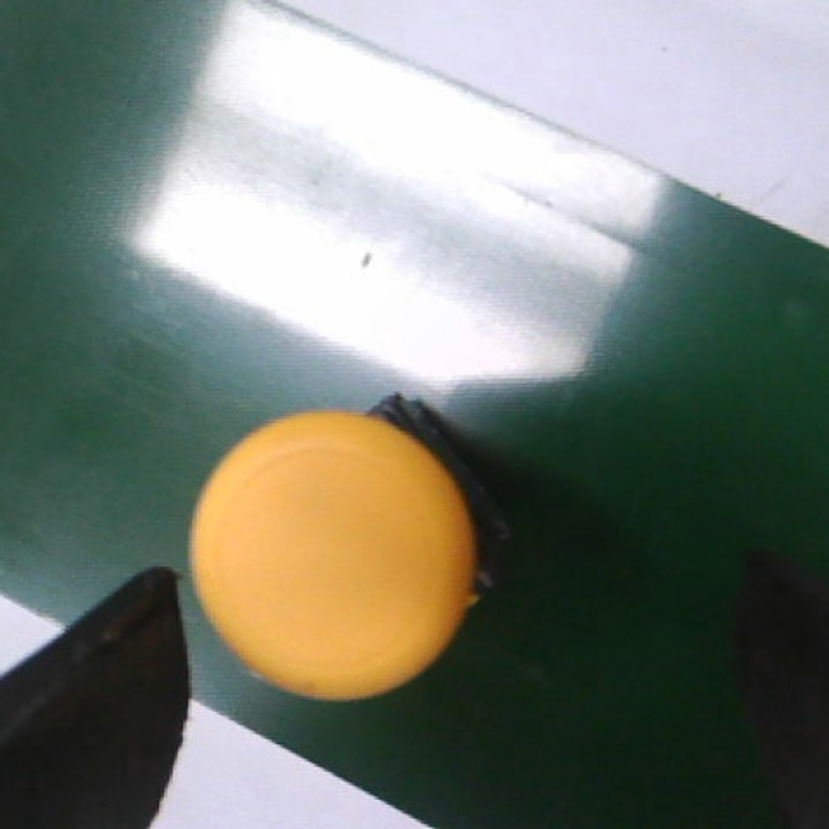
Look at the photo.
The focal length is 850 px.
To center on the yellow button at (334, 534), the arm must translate left.
